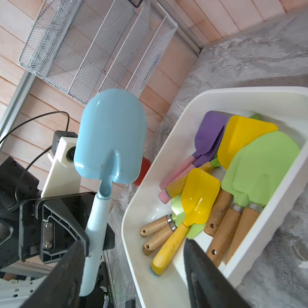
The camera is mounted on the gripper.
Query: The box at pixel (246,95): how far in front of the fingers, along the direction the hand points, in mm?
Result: ~234 mm.
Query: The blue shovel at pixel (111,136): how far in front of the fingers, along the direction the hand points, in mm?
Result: ~80 mm.
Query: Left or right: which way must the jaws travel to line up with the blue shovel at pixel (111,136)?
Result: Left.
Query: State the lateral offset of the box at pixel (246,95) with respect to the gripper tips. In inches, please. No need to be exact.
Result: Right: 7 in.
